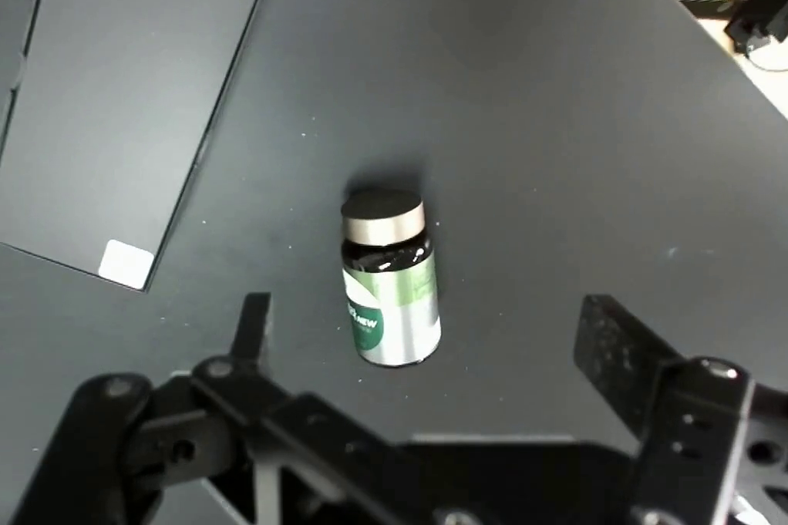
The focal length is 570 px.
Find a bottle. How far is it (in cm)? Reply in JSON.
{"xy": [395, 303], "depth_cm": 38.6}
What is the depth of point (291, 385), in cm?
48.0
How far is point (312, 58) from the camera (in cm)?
37.1
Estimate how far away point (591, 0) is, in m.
0.369
